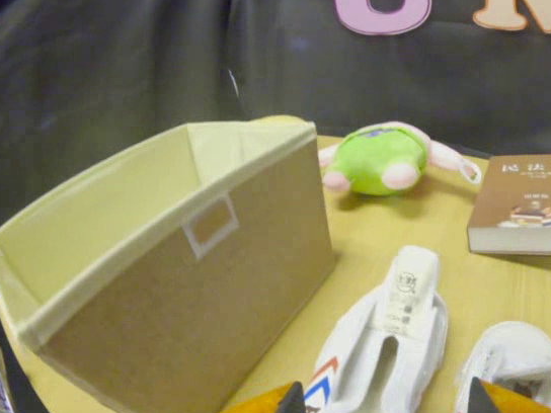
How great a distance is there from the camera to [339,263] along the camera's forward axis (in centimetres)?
36.3

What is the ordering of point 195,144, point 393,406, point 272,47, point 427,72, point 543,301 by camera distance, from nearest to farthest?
1. point 393,406
2. point 543,301
3. point 195,144
4. point 427,72
5. point 272,47

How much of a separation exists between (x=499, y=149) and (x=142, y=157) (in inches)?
29.31

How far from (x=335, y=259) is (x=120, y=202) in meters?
0.25

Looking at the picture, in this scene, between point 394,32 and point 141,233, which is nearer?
point 141,233

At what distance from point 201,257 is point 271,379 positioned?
0.464 ft

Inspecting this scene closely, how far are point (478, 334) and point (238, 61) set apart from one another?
1099mm

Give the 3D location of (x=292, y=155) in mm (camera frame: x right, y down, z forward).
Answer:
(11, -46, 260)

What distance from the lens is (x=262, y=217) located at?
244mm

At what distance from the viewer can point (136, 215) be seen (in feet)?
1.12

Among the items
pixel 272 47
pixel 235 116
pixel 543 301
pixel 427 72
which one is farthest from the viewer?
pixel 235 116

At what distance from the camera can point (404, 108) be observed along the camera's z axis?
774mm

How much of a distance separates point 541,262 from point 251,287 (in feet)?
1.10

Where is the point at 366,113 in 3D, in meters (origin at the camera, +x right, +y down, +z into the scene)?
(0.224, -0.293, 0.847)

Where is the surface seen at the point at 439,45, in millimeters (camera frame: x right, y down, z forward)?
(334, -464, 639)

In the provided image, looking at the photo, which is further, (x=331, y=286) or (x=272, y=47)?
(x=272, y=47)

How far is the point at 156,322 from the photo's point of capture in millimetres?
174

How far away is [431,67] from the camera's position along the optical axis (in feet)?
2.23

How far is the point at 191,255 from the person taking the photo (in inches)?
7.59

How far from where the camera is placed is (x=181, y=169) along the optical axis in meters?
0.38

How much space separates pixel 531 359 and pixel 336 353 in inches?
5.82

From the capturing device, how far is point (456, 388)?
0.641 ft

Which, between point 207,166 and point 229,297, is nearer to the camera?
point 229,297
